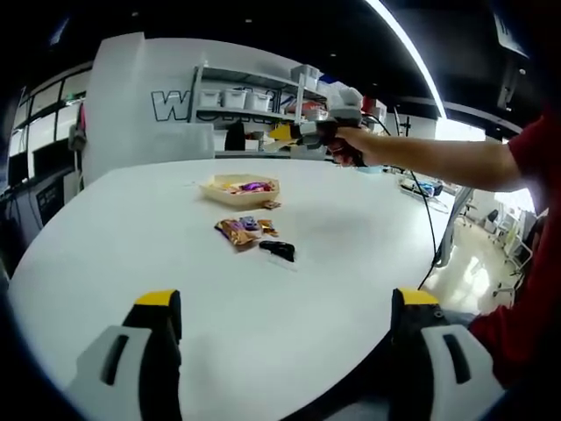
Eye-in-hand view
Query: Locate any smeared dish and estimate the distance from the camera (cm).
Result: Not in the image.
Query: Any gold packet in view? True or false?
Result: True.
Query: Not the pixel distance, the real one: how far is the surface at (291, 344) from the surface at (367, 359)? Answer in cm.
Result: 6.8 cm.
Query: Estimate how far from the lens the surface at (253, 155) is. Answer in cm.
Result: 249.5 cm.
